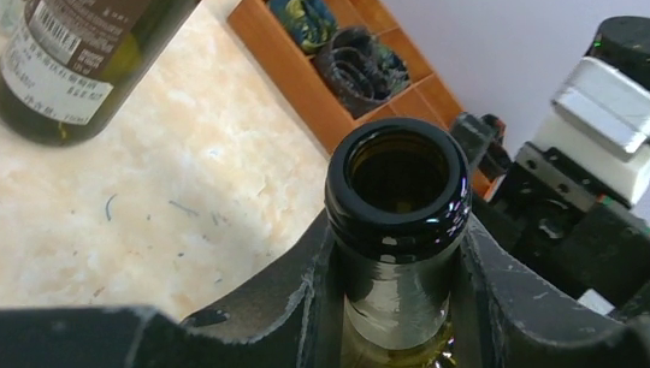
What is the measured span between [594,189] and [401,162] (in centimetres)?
18.2

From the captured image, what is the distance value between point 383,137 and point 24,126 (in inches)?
12.85

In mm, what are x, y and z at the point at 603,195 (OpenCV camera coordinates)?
(138, 6, 241)

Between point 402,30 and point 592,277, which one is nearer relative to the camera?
point 592,277

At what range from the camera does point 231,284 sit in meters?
0.415

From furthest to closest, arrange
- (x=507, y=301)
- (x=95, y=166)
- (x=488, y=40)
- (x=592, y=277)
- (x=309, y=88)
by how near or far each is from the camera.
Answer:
(x=488, y=40), (x=309, y=88), (x=95, y=166), (x=592, y=277), (x=507, y=301)

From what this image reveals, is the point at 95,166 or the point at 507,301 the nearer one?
the point at 507,301

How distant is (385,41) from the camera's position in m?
0.724

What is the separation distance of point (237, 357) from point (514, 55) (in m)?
0.716

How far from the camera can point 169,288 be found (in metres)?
0.383

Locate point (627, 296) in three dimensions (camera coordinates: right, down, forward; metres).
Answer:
(0.149, 0.056, 0.241)

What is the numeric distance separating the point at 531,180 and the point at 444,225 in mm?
198

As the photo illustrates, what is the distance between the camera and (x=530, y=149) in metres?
0.260

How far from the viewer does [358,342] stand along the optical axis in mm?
148

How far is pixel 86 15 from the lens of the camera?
28.6cm

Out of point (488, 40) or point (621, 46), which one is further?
point (488, 40)

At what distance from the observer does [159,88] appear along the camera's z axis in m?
0.464

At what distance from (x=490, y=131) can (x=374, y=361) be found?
152 millimetres

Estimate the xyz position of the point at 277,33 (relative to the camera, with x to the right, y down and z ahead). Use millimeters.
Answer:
(-48, -156, 539)

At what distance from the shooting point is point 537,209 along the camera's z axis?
27.6cm

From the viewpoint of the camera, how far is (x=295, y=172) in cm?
52.1

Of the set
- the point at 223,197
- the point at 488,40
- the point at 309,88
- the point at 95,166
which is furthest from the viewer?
the point at 488,40

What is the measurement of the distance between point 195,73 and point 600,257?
38.6cm
